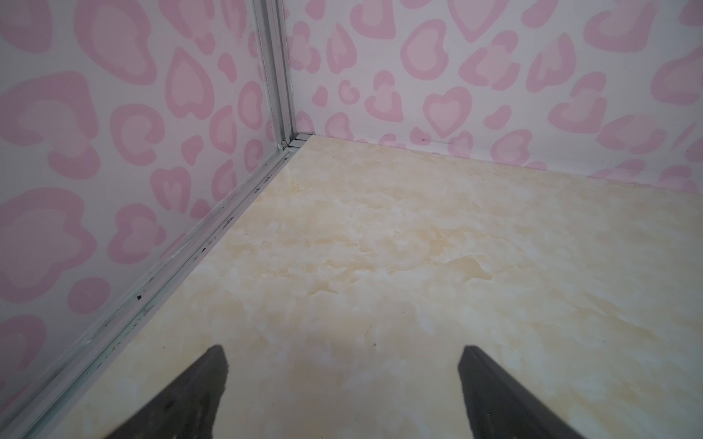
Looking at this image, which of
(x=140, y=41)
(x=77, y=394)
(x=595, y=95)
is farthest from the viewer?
(x=595, y=95)

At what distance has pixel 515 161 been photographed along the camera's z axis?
41.7 cm

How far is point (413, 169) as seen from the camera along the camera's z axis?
0.382m

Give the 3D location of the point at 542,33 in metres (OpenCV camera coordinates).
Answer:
(0.258, -0.225, 0.317)

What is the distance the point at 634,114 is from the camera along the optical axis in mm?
337

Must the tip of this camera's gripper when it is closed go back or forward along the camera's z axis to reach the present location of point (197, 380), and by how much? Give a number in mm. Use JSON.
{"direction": "back", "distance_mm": 18}

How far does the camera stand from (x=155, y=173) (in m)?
0.286

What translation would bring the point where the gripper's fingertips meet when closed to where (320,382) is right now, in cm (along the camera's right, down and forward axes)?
(-1.7, 6.2, 8.4)

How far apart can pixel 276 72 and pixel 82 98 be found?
27.4 cm

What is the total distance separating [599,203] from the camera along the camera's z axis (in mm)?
323

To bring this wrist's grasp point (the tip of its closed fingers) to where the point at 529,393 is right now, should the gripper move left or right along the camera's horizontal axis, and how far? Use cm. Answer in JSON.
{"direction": "right", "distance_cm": 5.2}

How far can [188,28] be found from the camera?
0.288 m

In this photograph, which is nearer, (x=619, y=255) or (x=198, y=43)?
(x=619, y=255)

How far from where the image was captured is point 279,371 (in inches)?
7.26

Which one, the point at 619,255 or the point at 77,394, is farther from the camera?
the point at 619,255

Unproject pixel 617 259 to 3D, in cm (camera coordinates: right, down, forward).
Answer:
(28.9, 4.0, 25.9)

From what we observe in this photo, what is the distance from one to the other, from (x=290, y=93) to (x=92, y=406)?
45.0cm

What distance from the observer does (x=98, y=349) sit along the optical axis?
0.213 m

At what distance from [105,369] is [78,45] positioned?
0.812 ft

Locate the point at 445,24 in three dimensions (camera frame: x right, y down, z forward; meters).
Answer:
(0.142, -0.252, 0.340)

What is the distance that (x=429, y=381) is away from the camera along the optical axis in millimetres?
180

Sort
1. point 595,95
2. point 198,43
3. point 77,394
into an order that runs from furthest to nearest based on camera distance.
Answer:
point 595,95 > point 198,43 > point 77,394

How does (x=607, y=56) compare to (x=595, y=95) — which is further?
(x=595, y=95)

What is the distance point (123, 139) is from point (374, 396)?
0.321 m

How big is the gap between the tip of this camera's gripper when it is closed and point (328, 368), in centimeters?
10.7

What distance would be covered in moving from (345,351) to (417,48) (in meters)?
0.392

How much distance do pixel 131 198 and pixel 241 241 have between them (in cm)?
12.4
